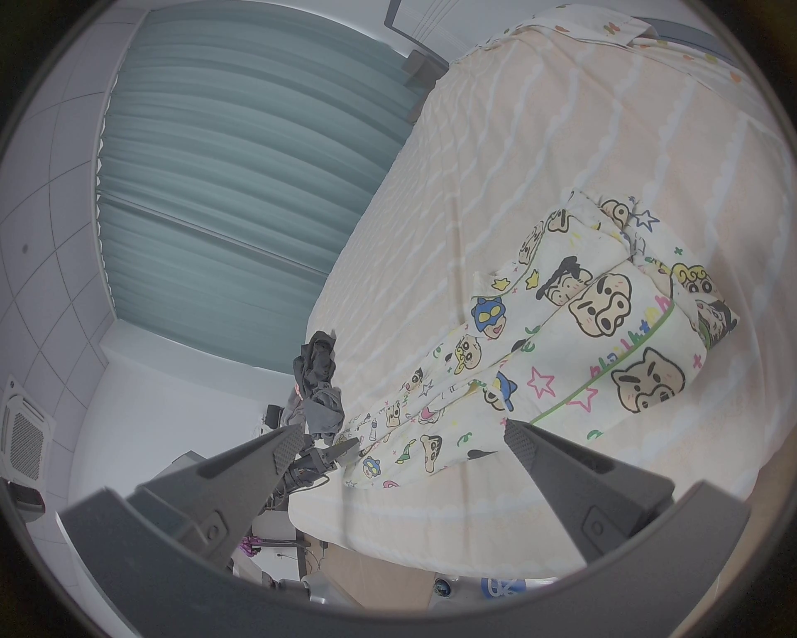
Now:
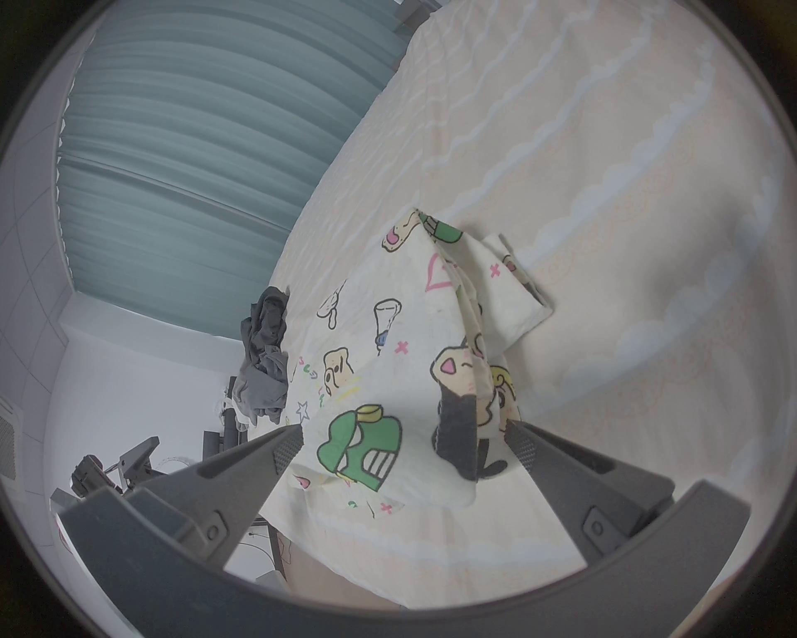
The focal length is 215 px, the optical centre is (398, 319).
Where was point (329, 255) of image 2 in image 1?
[374, 313]
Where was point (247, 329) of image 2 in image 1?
[299, 367]
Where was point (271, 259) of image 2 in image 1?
[310, 299]
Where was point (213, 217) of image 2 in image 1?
[257, 262]
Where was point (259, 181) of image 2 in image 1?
[298, 231]
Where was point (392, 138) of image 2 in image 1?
[418, 218]
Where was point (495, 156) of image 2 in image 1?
[488, 268]
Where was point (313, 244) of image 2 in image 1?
[356, 297]
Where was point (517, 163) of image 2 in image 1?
[500, 277]
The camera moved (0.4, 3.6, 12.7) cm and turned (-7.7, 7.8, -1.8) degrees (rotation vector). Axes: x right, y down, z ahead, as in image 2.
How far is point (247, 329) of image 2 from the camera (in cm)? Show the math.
Match in image 1: (299, 367)
Lens distortion: too large to triangulate
Depth ≈ 62.7 cm
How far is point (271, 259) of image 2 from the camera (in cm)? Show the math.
Match in image 1: (310, 299)
Lens distortion: too large to triangulate
Depth ≈ 160.4 cm
